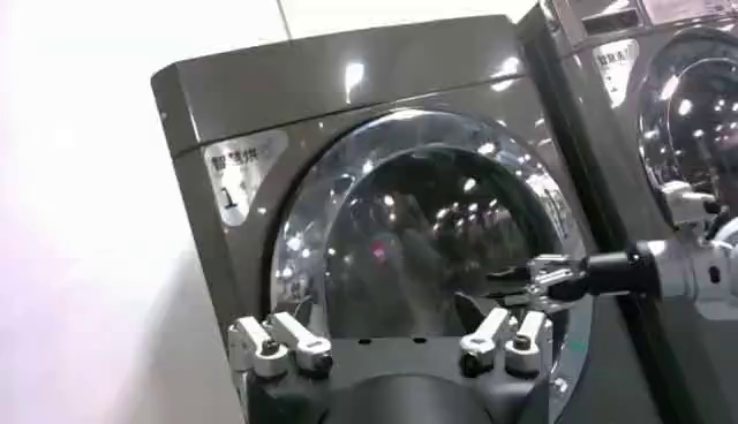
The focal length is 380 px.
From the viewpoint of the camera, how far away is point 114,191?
115.1 cm

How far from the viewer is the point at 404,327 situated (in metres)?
0.617

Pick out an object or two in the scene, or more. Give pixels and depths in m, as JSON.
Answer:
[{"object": "door", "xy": [427, 232], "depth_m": 0.665}]

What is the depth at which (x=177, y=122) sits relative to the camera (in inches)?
21.76

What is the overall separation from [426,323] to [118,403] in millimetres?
956

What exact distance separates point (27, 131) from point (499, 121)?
1.317 meters

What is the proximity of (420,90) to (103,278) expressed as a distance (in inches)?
41.18

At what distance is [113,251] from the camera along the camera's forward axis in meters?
1.118

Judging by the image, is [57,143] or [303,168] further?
[57,143]

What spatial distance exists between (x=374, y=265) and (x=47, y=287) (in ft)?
3.311

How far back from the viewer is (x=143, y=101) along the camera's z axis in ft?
4.035

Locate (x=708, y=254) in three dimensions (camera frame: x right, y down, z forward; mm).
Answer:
(352, 39, 393)

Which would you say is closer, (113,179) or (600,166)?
(600,166)

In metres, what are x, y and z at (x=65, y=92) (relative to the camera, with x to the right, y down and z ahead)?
(-0.941, -0.383, 1.165)

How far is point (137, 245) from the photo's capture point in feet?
3.738

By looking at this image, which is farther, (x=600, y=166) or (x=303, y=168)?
(x=600, y=166)

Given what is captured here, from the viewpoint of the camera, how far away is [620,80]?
2.624ft

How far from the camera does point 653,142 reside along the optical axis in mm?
816
